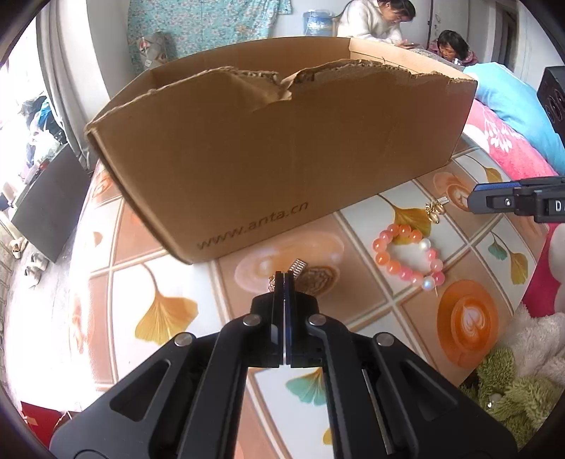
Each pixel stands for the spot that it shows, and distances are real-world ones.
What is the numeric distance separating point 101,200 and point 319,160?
258 mm

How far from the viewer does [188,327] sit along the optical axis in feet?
0.38

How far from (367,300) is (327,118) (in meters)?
0.10

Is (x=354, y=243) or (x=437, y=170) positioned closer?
(x=354, y=243)

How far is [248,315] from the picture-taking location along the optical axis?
8.1 cm

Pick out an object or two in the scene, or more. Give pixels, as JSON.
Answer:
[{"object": "bead bracelet", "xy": [410, 251]}, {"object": "gold earring", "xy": [297, 266]}]

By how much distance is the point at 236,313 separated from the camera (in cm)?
12.0

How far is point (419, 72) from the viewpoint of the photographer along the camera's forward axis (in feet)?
0.56

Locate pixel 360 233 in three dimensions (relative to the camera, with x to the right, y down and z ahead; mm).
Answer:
(55, 6, 150)

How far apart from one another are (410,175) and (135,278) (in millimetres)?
252

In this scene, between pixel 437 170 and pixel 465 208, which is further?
pixel 437 170

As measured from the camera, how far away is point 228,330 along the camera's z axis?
0.07 metres

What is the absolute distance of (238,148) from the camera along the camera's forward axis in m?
0.09

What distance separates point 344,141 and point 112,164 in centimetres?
11.4

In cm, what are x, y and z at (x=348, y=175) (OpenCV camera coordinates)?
(4.2, -3.2, 13.5)

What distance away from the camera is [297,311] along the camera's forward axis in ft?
0.28

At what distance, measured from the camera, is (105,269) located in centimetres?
13.9

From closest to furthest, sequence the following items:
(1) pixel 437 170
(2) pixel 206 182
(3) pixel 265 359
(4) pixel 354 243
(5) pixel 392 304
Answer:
(3) pixel 265 359 < (2) pixel 206 182 < (5) pixel 392 304 < (4) pixel 354 243 < (1) pixel 437 170
